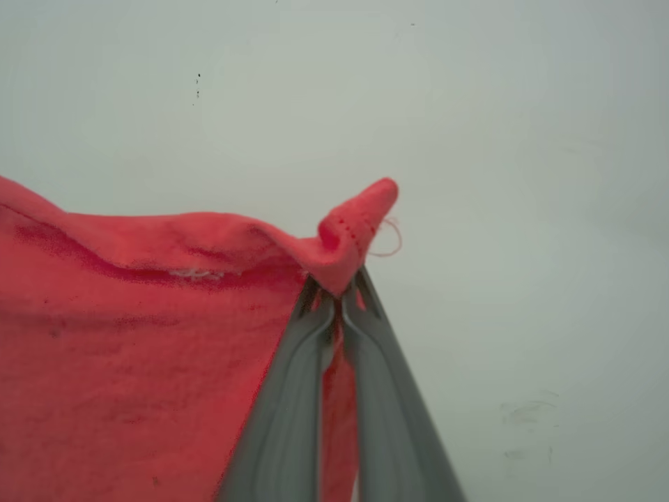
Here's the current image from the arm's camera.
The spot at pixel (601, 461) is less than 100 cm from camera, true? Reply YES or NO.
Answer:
YES
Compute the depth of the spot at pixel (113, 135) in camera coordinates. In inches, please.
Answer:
22 in
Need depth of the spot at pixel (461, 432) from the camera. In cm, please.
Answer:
60 cm
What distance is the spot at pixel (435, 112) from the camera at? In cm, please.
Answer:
38 cm
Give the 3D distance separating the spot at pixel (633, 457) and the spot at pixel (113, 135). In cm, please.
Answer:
103 cm
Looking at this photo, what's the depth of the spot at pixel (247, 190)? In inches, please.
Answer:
21 in
